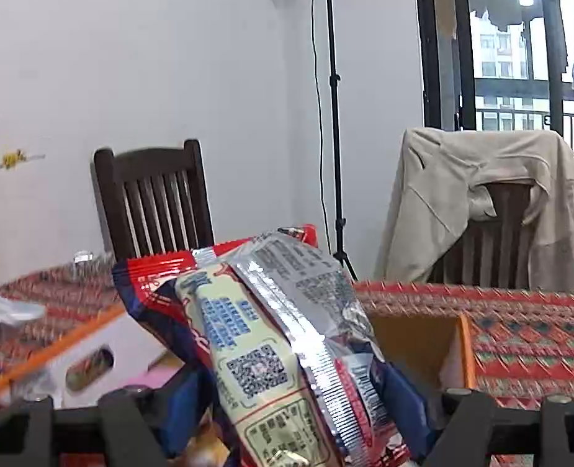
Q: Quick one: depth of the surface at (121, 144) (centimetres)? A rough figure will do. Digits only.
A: 105
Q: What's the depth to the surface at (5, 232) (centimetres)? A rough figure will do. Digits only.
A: 75
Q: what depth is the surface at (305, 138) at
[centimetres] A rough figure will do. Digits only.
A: 195
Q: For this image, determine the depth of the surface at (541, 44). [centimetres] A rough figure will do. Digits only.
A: 172
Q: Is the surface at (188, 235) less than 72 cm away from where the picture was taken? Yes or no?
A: No.
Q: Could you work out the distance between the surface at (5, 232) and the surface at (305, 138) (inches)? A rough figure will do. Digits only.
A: 55
